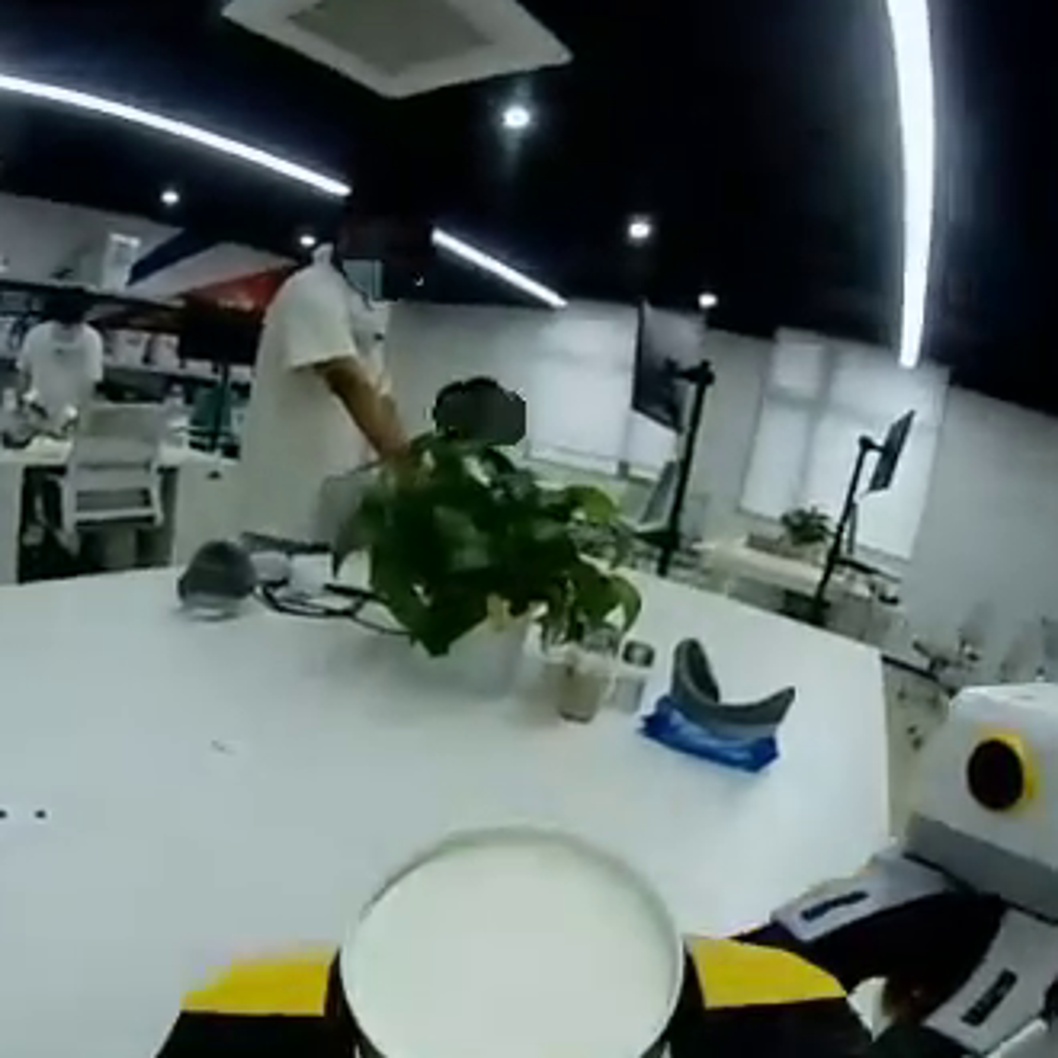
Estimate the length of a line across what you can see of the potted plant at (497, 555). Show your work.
Physical size ≈ 22.2 cm
Opposite edges: (464, 641), (530, 474)
Apparent size = √((530 - 464)² + (641 - 474)²) = 180 px
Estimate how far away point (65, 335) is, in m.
3.035
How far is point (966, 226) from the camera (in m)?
2.599
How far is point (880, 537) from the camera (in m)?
4.792
